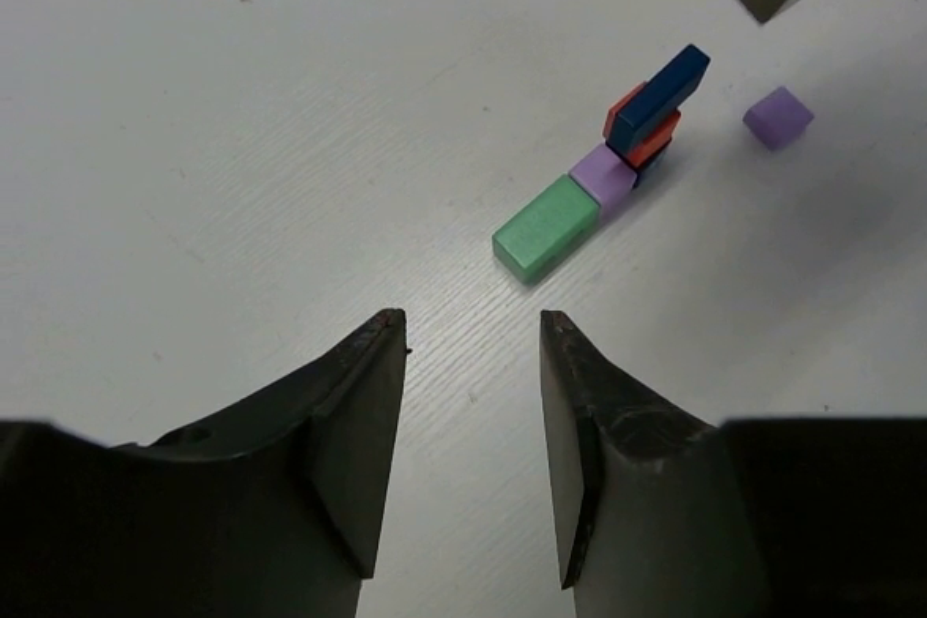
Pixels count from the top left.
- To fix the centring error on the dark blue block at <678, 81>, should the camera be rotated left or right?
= right
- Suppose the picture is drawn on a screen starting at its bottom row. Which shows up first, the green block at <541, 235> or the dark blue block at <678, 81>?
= the green block
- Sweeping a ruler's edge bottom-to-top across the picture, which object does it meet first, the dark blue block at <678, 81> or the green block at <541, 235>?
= the green block
